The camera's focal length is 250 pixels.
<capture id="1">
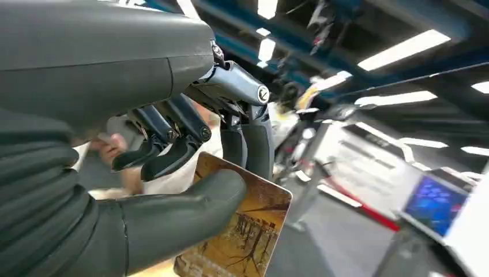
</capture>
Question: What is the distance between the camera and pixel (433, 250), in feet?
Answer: 3.4

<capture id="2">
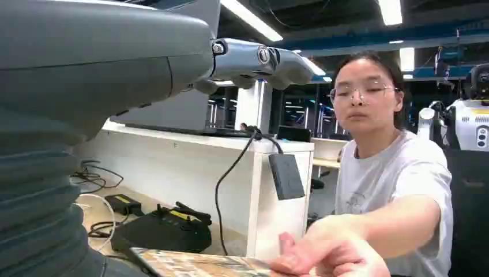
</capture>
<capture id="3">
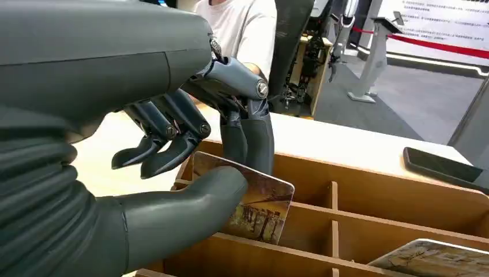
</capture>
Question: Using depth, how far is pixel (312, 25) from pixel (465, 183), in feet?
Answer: 5.0

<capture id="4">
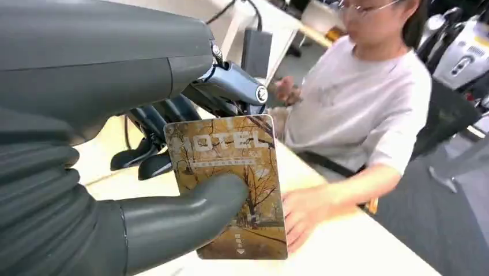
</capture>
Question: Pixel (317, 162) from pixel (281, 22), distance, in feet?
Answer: 1.3

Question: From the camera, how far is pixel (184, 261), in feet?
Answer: 1.0

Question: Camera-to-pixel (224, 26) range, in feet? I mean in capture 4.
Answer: 1.2

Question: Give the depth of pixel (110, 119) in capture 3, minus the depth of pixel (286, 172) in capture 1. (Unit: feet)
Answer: -4.6

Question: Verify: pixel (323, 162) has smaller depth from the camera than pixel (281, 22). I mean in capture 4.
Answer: no

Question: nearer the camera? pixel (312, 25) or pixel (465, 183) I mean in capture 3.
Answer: pixel (465, 183)

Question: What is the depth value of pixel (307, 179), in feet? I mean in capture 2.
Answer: 1.6

